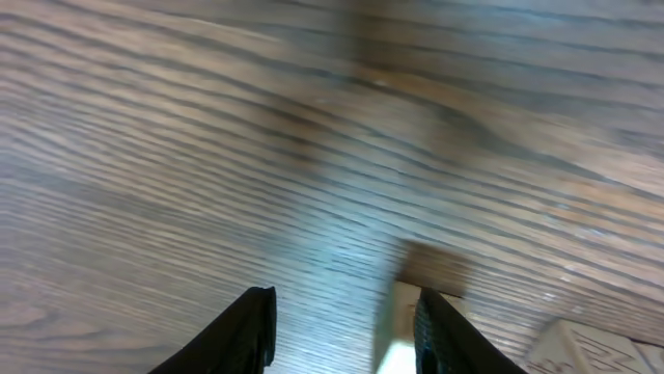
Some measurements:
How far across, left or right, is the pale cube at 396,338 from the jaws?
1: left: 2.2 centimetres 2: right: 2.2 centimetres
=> 2: right: 2.2 centimetres
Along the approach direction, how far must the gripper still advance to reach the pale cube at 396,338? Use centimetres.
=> 0.8 centimetres
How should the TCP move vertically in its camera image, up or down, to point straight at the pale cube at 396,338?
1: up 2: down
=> 2: down
